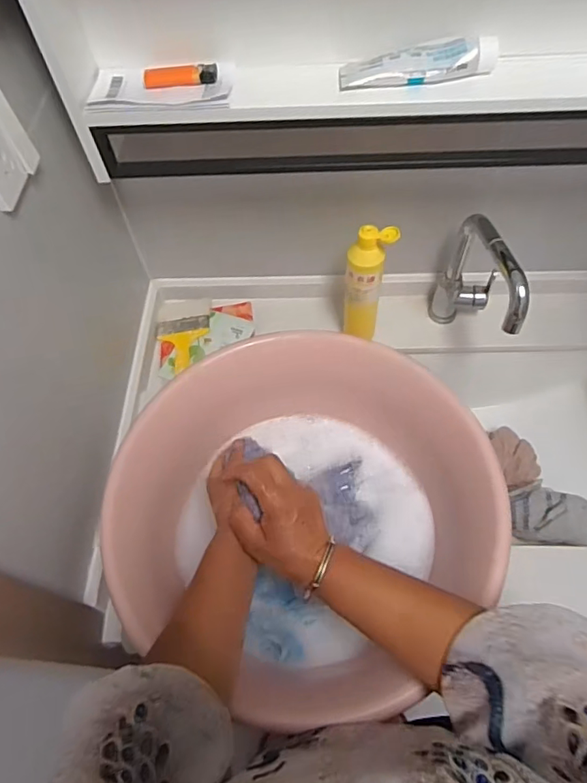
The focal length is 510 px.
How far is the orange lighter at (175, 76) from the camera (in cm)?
57.7
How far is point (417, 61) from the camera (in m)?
0.525
